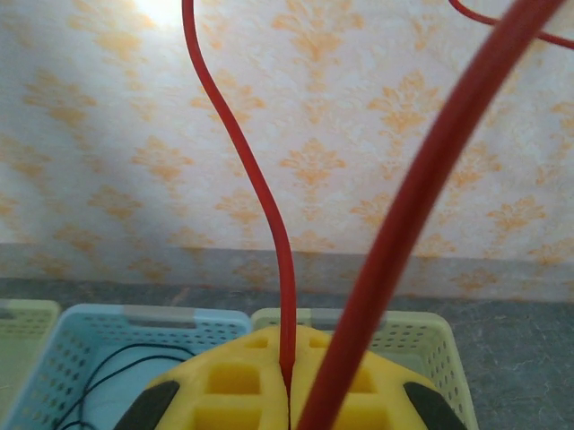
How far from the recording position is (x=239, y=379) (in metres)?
0.073

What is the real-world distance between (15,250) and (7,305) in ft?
0.331

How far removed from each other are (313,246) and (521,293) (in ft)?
0.965

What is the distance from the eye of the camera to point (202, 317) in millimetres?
370

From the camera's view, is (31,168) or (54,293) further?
(54,293)

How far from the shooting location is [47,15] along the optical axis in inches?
9.43

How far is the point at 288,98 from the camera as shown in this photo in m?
0.276

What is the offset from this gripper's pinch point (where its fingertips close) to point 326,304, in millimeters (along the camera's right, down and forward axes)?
(48, 91, 385)

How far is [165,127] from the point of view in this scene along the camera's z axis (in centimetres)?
30.3

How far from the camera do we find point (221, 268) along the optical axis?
461mm

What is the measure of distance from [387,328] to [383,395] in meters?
0.344

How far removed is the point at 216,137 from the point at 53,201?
21.6 cm

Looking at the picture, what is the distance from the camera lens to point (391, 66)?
25.3 cm

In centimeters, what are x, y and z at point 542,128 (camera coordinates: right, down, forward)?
(20.5, -6.8, 28.3)

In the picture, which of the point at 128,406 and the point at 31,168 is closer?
the point at 31,168

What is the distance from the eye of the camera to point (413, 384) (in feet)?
0.207

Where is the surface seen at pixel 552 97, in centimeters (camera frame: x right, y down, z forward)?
(19.8, -8.7, 26.3)

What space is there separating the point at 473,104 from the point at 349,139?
0.270 meters

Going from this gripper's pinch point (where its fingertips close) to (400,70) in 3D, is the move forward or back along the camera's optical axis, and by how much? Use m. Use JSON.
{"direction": "forward", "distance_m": 0.161}

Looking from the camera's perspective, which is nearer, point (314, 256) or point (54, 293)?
point (314, 256)

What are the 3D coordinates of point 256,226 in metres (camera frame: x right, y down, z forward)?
(-0.038, 0.016, 0.396)

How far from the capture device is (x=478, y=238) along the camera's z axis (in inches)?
15.39

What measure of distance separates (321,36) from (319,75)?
0.094 ft

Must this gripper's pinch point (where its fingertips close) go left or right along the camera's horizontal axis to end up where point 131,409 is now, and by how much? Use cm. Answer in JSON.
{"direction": "left", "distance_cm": 2.7}

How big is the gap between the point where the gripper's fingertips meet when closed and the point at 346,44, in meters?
0.217

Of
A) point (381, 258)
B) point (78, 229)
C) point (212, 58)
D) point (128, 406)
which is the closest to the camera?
point (381, 258)

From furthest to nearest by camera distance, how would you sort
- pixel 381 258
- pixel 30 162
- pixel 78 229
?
pixel 78 229, pixel 30 162, pixel 381 258
